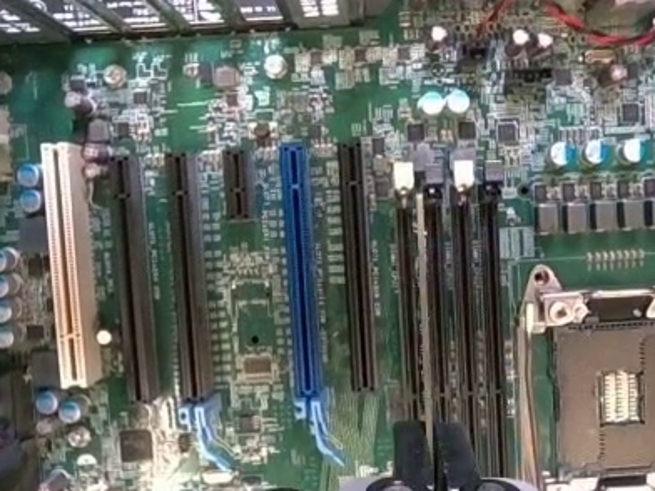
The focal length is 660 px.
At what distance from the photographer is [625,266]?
0.24 meters

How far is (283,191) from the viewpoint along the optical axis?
239 millimetres

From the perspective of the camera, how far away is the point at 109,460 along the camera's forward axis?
0.833 ft

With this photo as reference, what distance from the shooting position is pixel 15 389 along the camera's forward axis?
9.49 inches

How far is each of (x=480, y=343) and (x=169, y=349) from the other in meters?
0.12

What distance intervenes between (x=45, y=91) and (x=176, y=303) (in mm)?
92

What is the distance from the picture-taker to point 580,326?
0.781 feet

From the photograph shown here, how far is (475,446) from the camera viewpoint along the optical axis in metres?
0.24

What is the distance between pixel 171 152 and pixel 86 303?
0.204 ft

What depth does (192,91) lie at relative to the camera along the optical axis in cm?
24.7

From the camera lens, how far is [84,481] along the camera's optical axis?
254 mm

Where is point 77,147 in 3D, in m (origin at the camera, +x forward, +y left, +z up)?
(0.240, 0.088, 0.035)

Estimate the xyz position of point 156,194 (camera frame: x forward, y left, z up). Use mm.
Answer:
(250, 63, 19)

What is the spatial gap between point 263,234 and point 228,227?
0.01 metres

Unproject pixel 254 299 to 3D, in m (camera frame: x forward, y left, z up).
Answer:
(0.248, 0.027, -0.020)

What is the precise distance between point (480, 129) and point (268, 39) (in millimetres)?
85

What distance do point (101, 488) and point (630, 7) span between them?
258 mm

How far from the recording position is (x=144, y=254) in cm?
24.8
